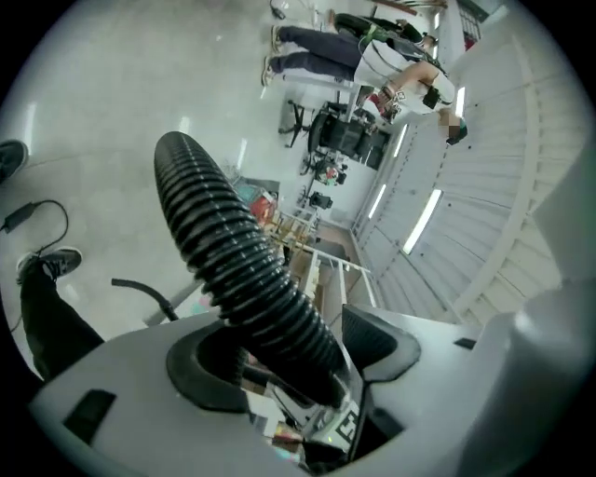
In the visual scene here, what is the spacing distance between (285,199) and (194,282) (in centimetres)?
259.0

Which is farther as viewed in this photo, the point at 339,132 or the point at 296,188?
the point at 296,188

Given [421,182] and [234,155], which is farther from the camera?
[421,182]

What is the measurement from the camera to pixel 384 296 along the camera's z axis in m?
2.817

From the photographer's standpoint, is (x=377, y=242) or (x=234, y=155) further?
(x=377, y=242)

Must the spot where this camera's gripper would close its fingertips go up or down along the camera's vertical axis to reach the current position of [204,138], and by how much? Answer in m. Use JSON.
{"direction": "up", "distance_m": 0.677}

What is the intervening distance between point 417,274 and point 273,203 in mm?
2767

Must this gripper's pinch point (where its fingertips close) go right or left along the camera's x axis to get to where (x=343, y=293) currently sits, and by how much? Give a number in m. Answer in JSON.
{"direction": "right", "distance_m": 0.503}

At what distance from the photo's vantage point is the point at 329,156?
388.7 cm

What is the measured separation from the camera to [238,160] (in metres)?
1.116

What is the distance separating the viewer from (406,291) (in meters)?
2.238

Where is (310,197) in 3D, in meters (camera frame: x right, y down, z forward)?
(0.395, -1.432, 4.981)

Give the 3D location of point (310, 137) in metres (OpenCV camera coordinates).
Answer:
(0.134, -1.226, 1.513)

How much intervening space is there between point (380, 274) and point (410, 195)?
2.300 m

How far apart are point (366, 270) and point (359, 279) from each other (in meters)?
0.183

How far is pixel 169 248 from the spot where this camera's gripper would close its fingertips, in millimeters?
1089

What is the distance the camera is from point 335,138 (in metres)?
1.788

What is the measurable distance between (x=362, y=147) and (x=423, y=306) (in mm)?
2678

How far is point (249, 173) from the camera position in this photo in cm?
137.2

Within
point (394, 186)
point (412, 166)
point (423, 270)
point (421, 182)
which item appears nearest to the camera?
point (423, 270)

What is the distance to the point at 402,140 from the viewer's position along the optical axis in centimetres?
337.8

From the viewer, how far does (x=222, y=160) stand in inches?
36.51

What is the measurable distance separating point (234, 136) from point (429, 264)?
3.213 meters

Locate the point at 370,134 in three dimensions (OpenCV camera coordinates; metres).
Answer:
(1.036, -1.516, 1.680)

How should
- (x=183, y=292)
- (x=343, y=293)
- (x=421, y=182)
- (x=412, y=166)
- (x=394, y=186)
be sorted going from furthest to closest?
(x=394, y=186) → (x=412, y=166) → (x=421, y=182) → (x=343, y=293) → (x=183, y=292)

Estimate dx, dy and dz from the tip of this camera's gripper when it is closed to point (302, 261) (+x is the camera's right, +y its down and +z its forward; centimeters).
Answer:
(4.8, 46.8, 294.8)

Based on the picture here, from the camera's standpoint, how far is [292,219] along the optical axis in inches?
94.68
